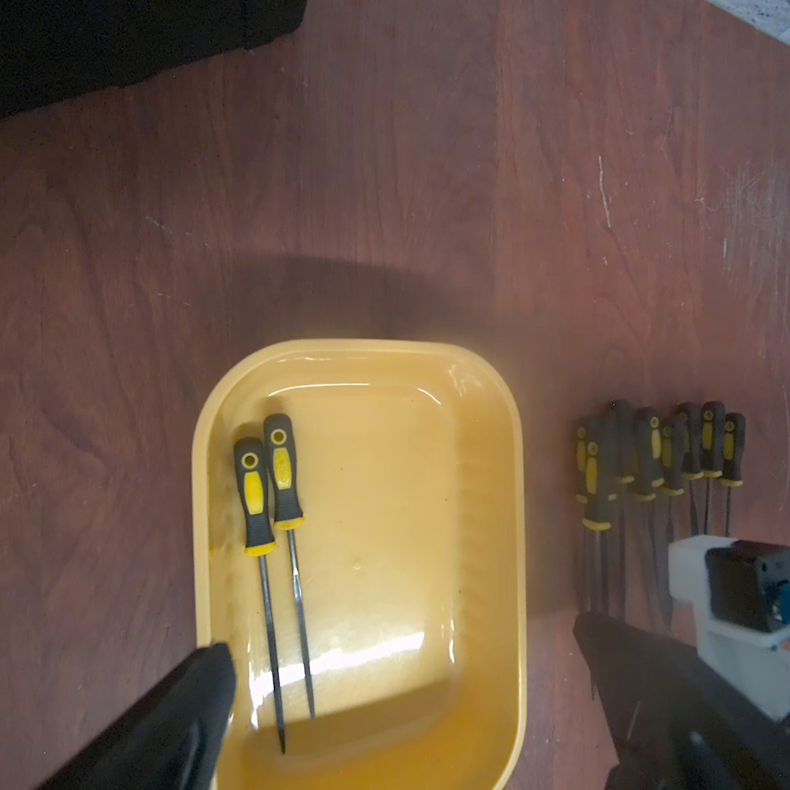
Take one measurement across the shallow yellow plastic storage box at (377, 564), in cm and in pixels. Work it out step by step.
Actual size ≈ 16.5 cm
Edges: (195, 567), (523, 562)
Size in pixels = √((523 - 195)² + (567 - 562)²) = 328 px
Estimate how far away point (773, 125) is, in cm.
43.6
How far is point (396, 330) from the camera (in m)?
0.289
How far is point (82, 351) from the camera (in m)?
0.227
